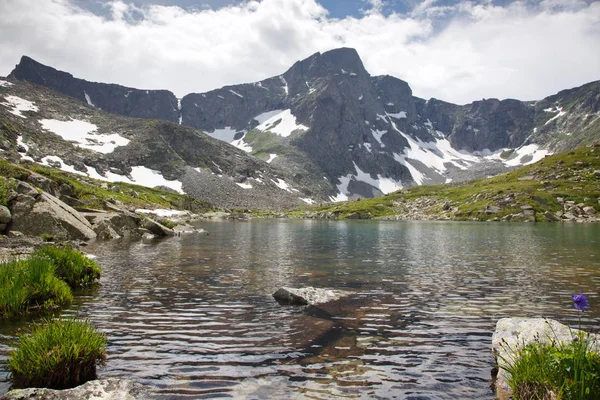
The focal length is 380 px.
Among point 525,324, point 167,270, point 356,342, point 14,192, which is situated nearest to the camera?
point 525,324

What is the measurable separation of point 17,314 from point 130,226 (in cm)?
5113

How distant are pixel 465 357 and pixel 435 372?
1.81m

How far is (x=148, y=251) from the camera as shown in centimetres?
4147

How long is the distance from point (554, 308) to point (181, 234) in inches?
2458

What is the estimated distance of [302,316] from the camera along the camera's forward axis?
1658cm

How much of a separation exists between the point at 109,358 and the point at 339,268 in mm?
22612

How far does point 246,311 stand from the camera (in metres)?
17.6

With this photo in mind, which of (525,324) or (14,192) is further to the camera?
(14,192)

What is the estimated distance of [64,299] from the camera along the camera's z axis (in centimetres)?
1769

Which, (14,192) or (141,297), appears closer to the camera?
(141,297)

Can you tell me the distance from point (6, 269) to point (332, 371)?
15.0m

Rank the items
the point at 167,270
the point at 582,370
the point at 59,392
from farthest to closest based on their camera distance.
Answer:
the point at 167,270 > the point at 59,392 > the point at 582,370

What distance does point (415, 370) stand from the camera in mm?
10883

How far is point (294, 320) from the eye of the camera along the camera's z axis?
52.3 ft

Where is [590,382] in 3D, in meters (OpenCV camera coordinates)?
(5.10, 3.20, 6.68)

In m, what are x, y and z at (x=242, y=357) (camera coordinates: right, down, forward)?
(-1.76, 4.83, 11.66)

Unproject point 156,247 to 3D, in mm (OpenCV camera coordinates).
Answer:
(-17413, 5764, 46156)

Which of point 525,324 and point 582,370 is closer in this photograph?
point 582,370

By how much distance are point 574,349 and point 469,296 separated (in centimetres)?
1525

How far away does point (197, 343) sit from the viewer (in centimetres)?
1302

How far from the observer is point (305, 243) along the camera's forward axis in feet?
185

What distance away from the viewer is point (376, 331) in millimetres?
14617
